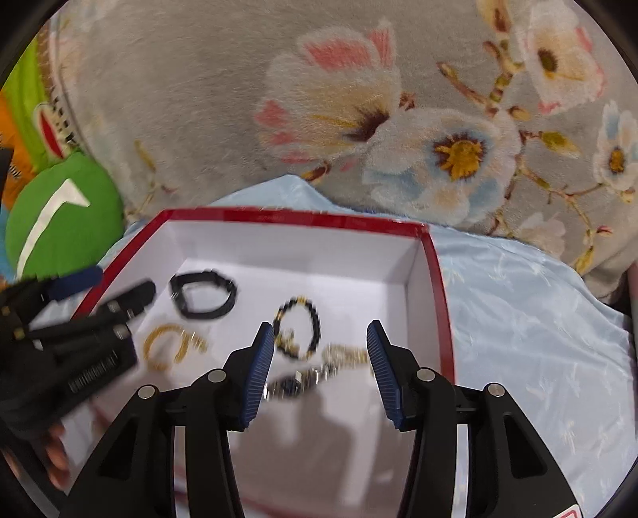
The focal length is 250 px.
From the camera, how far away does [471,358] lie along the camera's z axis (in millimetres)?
222

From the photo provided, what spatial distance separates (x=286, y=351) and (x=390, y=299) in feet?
0.420

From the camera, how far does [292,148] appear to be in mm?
292

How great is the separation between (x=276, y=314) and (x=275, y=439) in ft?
0.436

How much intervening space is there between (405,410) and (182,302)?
24.9 cm

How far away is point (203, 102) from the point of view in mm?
244

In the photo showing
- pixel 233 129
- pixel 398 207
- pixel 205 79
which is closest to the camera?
pixel 205 79

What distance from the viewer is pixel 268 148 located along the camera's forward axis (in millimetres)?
297

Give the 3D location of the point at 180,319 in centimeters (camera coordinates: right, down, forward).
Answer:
(-16.8, 6.2, 25.8)

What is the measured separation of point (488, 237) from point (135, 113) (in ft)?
1.950

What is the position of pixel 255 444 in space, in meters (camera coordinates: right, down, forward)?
(-0.056, 0.150, 0.165)

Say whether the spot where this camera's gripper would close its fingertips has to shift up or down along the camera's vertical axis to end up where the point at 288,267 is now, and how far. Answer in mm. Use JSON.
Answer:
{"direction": "up", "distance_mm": 37}

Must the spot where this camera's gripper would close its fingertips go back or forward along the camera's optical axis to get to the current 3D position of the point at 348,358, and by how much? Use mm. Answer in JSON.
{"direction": "forward", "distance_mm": 93}

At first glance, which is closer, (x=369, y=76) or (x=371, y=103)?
(x=369, y=76)

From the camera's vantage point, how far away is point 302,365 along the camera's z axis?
22.0 cm

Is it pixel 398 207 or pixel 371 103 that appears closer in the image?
pixel 371 103

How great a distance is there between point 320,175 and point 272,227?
0.111 metres

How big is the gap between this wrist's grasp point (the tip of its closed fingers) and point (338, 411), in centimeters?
10.7

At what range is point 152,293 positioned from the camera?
144 millimetres

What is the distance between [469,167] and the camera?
25.6 cm

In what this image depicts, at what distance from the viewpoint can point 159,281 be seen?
282mm

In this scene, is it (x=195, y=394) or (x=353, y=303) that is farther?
(x=353, y=303)

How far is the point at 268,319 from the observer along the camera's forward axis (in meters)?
0.259

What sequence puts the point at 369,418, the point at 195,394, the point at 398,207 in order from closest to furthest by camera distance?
the point at 195,394
the point at 369,418
the point at 398,207

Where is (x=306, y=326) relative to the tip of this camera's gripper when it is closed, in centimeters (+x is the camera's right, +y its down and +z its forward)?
(-1.6, 2.5, 12.2)

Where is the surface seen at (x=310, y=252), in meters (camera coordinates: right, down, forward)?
(-0.011, -0.017, 0.278)

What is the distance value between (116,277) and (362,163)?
33.0 cm
